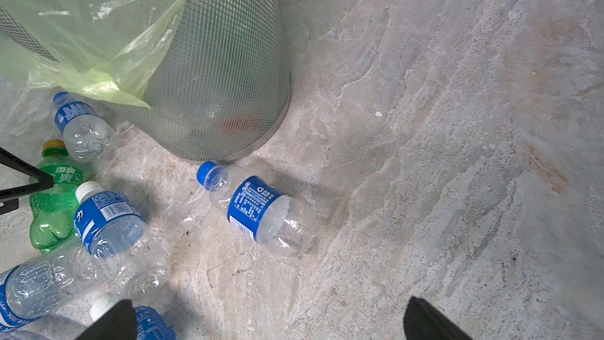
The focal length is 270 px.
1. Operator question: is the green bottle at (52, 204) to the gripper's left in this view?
Yes.
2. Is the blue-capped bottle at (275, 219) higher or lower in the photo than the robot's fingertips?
Higher.
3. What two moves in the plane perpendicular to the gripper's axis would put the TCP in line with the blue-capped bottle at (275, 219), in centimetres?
right: 1.0, down: 7.6
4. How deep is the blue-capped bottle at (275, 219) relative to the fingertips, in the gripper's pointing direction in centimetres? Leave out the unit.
14.5
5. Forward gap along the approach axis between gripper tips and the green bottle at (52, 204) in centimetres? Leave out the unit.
22.0
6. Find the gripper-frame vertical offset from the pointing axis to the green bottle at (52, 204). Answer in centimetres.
down: 11.2
